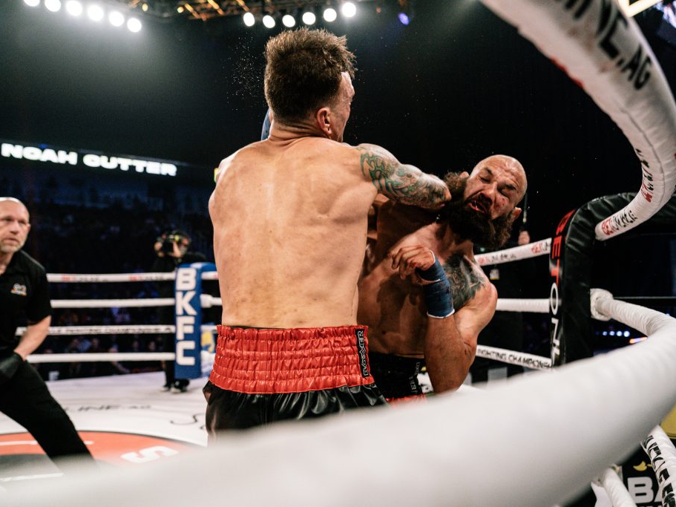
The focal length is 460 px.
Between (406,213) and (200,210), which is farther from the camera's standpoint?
(200,210)

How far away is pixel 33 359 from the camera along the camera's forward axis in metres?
3.93

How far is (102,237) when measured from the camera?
8.76 metres

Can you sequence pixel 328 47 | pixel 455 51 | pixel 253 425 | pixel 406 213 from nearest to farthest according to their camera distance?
pixel 253 425, pixel 328 47, pixel 406 213, pixel 455 51

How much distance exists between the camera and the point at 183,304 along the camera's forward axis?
3.85 m

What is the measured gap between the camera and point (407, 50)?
7.13m

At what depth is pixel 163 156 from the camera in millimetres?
8934

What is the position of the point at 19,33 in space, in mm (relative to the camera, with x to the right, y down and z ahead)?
(-4903, -3383, 7190)

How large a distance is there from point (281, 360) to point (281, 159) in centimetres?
49

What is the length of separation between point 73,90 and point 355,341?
8618 millimetres

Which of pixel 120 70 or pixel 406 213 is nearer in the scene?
pixel 406 213

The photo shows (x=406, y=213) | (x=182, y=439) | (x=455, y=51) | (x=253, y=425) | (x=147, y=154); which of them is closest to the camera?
(x=253, y=425)

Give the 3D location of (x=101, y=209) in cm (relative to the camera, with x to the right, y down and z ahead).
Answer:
(-458, -85, 901)

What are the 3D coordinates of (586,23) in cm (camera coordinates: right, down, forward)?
(21, -20, 39)

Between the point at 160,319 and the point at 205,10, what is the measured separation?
528cm

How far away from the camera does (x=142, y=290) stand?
8130 millimetres

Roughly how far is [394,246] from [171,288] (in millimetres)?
3088

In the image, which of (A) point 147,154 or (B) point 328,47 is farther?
(A) point 147,154

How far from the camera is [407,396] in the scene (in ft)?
5.04

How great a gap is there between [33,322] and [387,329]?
2084 millimetres

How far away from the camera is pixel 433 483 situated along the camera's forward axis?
0.67ft

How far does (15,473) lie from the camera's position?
2433mm

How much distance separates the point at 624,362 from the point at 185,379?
404 cm
